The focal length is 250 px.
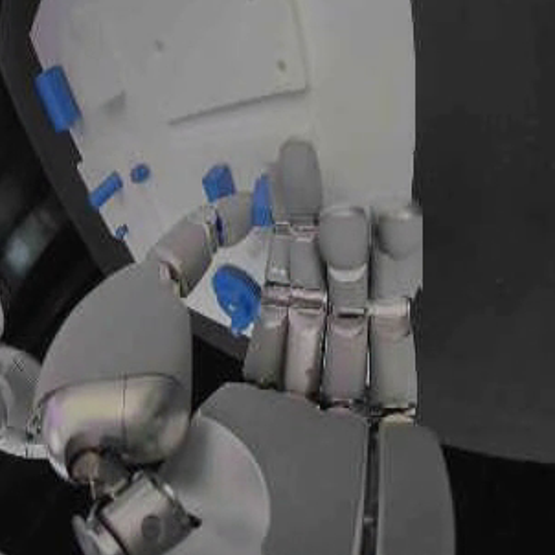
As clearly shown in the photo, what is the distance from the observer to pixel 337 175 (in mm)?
132

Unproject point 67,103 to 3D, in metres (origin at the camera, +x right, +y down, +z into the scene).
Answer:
(-0.222, -0.147, 0.176)

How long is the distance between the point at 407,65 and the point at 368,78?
19mm

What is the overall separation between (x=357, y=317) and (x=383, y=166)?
68mm

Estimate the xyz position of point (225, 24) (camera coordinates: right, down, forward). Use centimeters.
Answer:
(-2.2, -9.9, 9.5)

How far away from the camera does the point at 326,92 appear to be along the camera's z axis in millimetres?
108

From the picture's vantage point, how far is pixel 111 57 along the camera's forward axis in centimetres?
13.4

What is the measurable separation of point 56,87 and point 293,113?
25.6cm

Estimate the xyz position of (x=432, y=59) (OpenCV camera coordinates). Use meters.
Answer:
(0.072, -0.072, 0.082)

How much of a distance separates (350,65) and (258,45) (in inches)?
1.73

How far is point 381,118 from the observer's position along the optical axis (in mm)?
106

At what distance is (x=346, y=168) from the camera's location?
0.128 m

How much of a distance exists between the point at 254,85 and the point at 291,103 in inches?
0.80

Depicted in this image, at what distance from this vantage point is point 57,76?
0.515 feet

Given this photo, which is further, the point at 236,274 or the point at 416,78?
the point at 236,274

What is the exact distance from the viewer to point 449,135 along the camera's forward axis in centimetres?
9.9

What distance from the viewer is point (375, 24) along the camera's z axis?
81mm

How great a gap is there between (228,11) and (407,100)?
0.091 metres

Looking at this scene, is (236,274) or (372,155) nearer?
(372,155)

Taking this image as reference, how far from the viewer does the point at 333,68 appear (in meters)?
0.099
